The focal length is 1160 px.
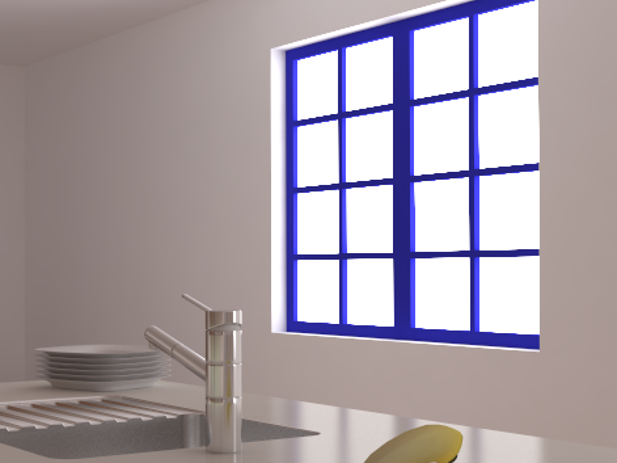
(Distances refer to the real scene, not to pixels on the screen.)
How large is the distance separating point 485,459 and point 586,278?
122 inches

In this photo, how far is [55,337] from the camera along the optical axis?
7.80 metres

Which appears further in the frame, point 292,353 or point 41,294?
point 41,294

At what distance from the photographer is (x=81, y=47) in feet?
24.8

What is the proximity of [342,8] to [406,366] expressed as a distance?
66.4 inches

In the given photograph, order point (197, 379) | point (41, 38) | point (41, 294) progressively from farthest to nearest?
point (41, 294) > point (41, 38) > point (197, 379)

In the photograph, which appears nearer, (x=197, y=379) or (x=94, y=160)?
(x=197, y=379)

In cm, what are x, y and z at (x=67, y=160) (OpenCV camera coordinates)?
(-162, -48, 770)

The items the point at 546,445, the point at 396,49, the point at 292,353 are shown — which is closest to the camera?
the point at 546,445

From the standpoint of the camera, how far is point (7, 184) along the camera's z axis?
8159mm

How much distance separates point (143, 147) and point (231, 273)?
119 cm

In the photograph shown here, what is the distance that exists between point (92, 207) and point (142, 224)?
25.7 inches

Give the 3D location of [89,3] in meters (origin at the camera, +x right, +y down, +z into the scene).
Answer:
(-1.21, -1.26, 6.36)

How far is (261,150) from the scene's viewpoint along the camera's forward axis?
19.5 feet

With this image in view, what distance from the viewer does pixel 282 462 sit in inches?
52.2

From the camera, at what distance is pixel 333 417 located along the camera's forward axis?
174 cm

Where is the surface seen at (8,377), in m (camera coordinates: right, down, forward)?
(-2.14, 1.04, 8.11)

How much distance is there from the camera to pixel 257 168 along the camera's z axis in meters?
5.98

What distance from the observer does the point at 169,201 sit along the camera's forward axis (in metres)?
6.65

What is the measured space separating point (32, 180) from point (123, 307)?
5.24 ft

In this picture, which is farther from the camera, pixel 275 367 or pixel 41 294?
pixel 41 294

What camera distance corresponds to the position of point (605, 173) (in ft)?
14.1

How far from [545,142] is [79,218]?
3882 mm
